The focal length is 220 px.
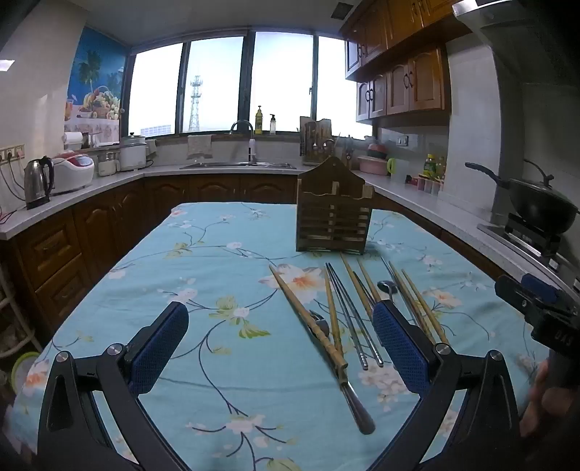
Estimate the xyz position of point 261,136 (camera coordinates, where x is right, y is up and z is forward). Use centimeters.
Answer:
(-15.3, 86.7, 178.3)

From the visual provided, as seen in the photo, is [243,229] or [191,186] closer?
[243,229]

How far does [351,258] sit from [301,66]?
7.013ft

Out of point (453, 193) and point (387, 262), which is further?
point (453, 193)

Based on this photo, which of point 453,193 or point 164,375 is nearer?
point 164,375

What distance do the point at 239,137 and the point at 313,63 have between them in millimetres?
1079

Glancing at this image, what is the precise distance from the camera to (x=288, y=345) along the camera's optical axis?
21.9 cm

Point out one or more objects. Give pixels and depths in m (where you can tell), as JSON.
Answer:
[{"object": "metal spoon", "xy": [387, 287], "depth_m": 0.318}, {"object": "kettle", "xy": [36, 183]}, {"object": "sink", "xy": [239, 165]}, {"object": "black wok", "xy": [540, 207]}, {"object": "handle", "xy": [560, 369]}, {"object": "brown slatted wooden utensil holder", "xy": [332, 214], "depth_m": 0.407}]

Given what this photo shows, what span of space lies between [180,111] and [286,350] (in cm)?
227.1

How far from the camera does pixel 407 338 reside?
68 millimetres

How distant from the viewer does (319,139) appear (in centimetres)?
163.9

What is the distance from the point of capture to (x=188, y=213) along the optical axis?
62.0 cm

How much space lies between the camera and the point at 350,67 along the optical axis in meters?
1.478

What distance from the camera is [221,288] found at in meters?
0.306

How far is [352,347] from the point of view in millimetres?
215

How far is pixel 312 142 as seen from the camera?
1.642m

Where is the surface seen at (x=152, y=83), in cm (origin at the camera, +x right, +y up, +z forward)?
(-129.7, 157.8, 161.2)

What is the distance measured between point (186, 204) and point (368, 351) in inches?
26.96
